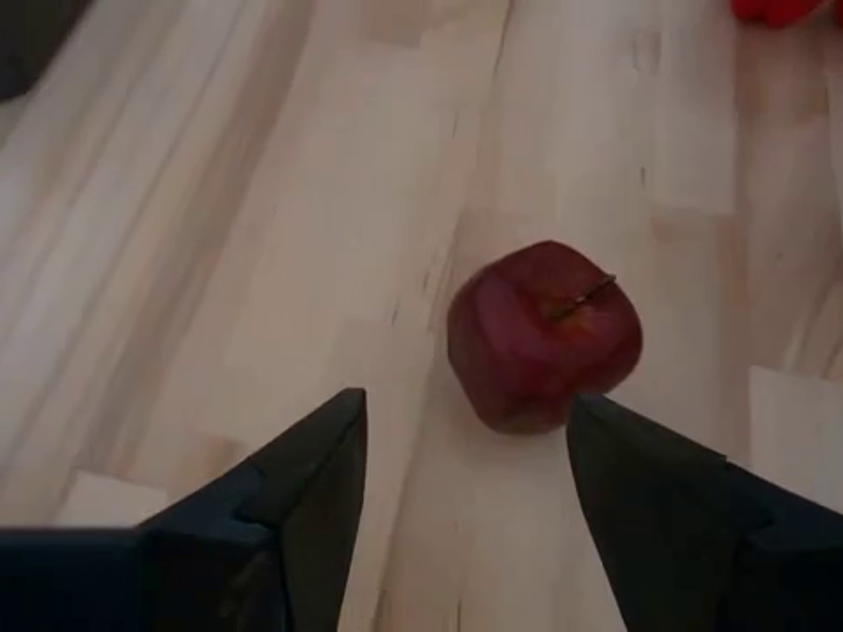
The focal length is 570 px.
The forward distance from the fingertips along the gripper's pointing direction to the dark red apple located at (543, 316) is 7.6 cm.
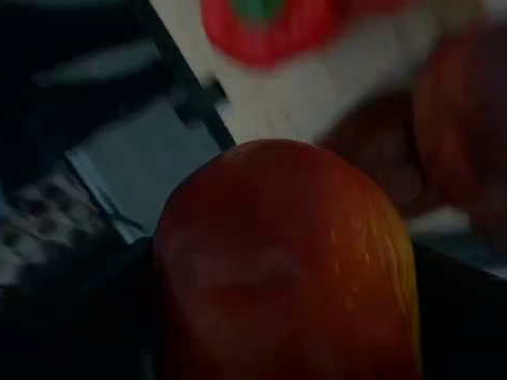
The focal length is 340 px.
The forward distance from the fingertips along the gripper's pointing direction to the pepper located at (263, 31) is 8.8 cm.
